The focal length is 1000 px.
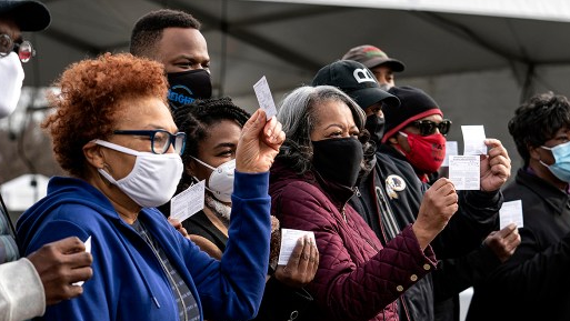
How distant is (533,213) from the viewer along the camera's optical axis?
212 inches

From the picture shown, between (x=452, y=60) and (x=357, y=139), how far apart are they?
25.2 feet

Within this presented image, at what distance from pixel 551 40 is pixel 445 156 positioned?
5797 mm

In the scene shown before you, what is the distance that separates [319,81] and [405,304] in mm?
1215

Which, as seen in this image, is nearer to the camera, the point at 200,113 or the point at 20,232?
the point at 20,232

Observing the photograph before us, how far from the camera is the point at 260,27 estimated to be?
35.9 ft

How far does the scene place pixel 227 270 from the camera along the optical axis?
3085 millimetres

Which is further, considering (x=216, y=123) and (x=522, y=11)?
(x=522, y=11)

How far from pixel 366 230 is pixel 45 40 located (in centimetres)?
772

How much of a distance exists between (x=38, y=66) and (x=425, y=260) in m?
8.79

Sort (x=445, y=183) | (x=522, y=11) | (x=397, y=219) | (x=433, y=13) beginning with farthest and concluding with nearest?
1. (x=433, y=13)
2. (x=522, y=11)
3. (x=397, y=219)
4. (x=445, y=183)

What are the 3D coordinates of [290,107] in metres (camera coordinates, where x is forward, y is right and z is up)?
(3.88, 0.02, 0.21)

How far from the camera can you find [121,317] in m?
2.63

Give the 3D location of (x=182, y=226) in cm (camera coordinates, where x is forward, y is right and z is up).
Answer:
(361, -37, -24)

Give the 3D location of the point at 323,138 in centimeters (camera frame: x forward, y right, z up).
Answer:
(378, 15, 8)

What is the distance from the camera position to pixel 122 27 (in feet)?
34.3

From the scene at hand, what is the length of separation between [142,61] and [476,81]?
8.85 metres

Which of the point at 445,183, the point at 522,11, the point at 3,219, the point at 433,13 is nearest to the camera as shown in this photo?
the point at 3,219

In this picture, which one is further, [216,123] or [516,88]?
[516,88]

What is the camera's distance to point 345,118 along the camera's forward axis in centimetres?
383

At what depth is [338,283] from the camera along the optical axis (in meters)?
3.39

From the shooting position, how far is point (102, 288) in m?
2.58

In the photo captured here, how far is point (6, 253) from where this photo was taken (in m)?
2.49
